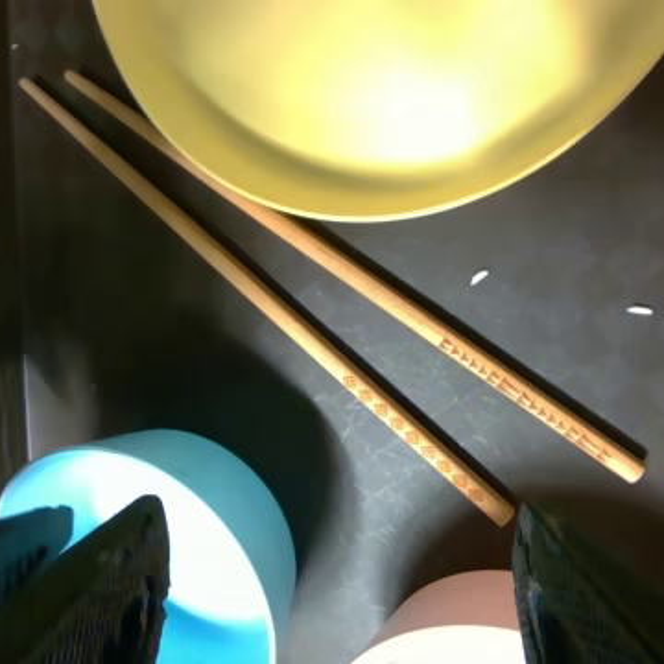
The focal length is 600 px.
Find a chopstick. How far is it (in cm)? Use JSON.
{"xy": [543, 406], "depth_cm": 18.7}
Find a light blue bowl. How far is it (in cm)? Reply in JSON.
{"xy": [231, 592], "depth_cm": 24.9}
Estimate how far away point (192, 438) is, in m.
0.231
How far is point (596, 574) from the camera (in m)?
0.068
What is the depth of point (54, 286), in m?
0.248
